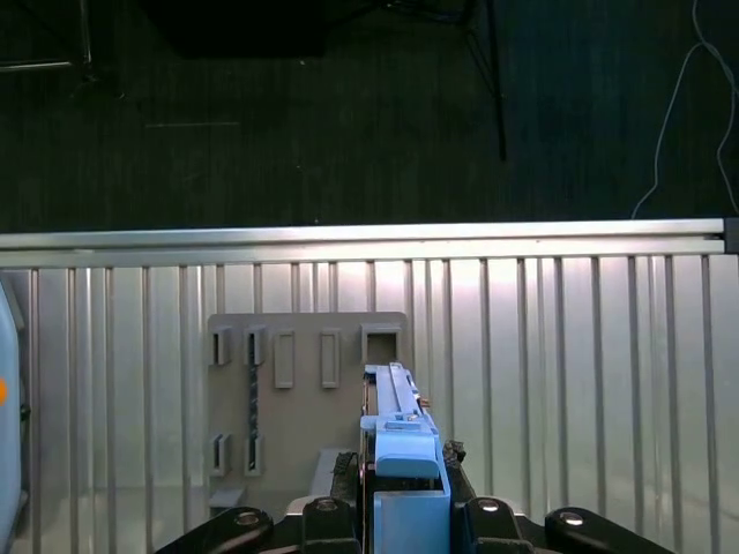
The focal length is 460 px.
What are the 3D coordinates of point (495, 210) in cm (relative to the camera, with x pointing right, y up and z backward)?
(35.8, 20.4, -128.2)

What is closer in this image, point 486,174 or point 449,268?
point 449,268

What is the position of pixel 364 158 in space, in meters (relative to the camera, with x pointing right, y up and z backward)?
(-0.010, 0.348, -1.277)

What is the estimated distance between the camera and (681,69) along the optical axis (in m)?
1.31

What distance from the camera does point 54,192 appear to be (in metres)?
1.27

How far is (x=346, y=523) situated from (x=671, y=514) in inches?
21.06

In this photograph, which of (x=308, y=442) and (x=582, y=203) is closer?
(x=308, y=442)

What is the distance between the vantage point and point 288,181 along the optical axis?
127.4 cm

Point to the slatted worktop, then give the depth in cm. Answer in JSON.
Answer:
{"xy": [576, 381], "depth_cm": 48.1}

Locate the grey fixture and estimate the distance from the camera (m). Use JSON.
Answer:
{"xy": [306, 404], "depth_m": 0.468}

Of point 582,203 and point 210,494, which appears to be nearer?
point 210,494

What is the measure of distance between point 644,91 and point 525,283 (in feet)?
3.84

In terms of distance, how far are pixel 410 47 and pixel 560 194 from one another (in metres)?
0.59

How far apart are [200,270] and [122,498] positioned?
0.826 ft

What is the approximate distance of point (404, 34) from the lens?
128.4cm

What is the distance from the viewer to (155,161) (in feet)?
4.18

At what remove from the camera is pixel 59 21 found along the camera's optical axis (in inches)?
48.57

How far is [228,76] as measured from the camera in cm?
127.8

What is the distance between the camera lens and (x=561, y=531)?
0.345 ft
